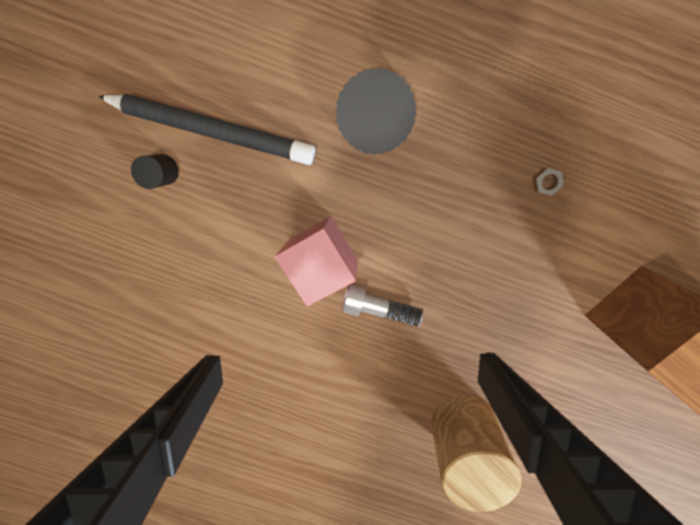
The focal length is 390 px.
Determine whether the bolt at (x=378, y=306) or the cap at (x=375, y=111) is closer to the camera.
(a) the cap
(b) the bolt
a

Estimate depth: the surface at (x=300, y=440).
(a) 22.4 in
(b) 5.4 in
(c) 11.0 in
c

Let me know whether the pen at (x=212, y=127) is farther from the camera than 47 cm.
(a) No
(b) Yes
a

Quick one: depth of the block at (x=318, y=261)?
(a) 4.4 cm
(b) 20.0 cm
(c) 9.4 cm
b

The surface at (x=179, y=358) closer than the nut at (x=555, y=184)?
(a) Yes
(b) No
b

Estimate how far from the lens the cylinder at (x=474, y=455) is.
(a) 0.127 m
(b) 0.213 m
b

